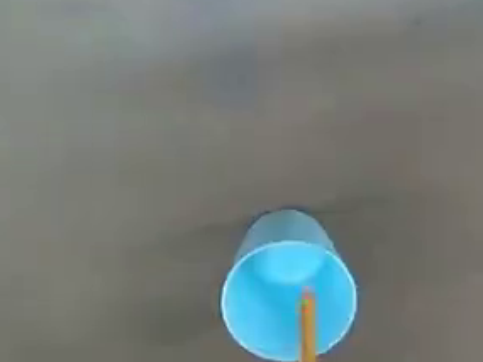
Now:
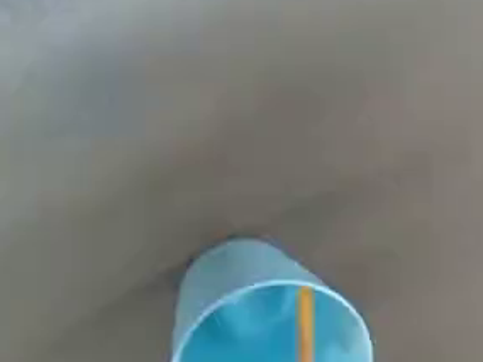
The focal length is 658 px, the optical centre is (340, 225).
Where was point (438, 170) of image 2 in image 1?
[446, 209]
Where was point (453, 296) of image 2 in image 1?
[432, 302]
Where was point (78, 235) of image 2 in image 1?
[191, 181]
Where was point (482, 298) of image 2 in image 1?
[453, 310]
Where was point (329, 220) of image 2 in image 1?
[360, 221]
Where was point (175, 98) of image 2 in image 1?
[281, 110]
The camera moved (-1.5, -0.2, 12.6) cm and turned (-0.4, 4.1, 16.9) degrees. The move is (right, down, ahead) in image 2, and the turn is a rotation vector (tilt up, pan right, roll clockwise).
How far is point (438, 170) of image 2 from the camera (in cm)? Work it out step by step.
Match in image 1: (446, 209)
Lens distortion: small
Without the rotation = (446, 209) rotated by (0.4, -4.1, -16.9) degrees = (389, 182)
Shift in x = 389 - 438 = -49 px
Pixels from centre = 389 - 340 = 49 px
Depth = (focal length * move right - pixels from centre * move ahead) / shift = (658 * (-1.5) - 49 * 12.6) / (-49) = (-987 - 617.4) / (-49) = -1604.4 / (-49) = 32.7 cm
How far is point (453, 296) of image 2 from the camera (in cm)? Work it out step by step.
Match in image 1: (432, 302)
Lens distortion: small
Without the rotation = (432, 302) rotated by (0.4, -4.1, -16.9) degrees = (403, 274)
Shift in x = 403 - 453 = -50 px
Pixels from centre = 403 - 340 = 63 px
Depth = (focal length * move right - pixels from centre * move ahead) / shift = (658 * (-1.5) - 63 * 12.6) / (-50) = (-987 - 793.8) / (-50) = -1780.8 / (-50) = 35.6 cm
